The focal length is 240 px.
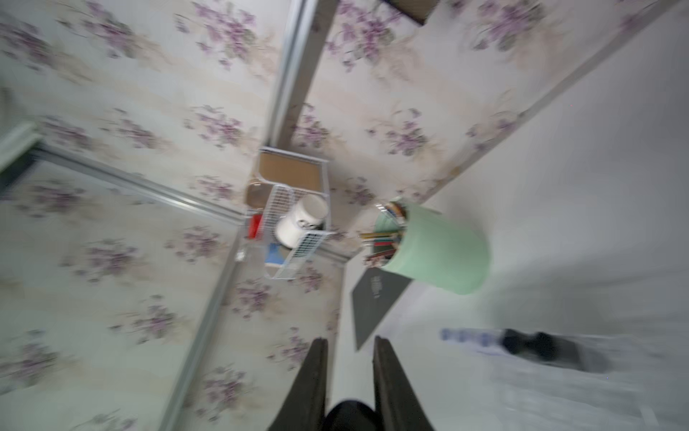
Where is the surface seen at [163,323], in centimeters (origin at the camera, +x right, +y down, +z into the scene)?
(-49.2, 27.1, 64.4)

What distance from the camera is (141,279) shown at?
2.177 feet

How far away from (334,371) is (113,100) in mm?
828

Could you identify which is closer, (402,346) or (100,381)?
(402,346)

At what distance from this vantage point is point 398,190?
64.1 centimetres

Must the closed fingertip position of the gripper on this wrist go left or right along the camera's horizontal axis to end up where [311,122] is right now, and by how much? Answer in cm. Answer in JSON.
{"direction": "left", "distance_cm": 7.8}

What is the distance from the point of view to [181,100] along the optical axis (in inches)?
20.51

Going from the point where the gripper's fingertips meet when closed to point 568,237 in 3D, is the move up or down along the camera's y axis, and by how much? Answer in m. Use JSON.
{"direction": "up", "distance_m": 0.025}

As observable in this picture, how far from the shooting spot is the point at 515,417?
10.80 inches

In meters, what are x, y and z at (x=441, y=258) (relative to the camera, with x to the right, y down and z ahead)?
(0.136, 0.059, 0.350)

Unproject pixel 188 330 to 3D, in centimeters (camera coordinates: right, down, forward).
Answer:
(-43.2, 29.7, 65.9)

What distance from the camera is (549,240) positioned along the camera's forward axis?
11.96 inches

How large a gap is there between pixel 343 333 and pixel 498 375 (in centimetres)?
46.8

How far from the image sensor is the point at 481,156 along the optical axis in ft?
1.488

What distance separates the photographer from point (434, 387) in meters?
0.383

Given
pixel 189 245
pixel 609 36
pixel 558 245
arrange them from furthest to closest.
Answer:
pixel 189 245, pixel 609 36, pixel 558 245

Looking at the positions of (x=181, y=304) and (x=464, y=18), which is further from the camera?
(x=181, y=304)

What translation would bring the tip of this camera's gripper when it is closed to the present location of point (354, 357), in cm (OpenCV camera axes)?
(1.8, 28.9, 51.7)

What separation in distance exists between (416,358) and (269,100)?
1.779ft

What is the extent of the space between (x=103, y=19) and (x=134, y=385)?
71.5cm

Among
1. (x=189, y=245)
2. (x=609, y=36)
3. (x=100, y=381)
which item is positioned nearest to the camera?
(x=609, y=36)

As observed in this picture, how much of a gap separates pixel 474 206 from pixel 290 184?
354 mm

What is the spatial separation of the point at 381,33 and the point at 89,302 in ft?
2.847

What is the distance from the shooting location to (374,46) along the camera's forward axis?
401 millimetres

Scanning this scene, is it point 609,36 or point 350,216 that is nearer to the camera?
point 609,36

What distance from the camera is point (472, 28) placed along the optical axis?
362 mm

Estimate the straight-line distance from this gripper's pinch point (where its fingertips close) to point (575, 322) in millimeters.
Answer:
296
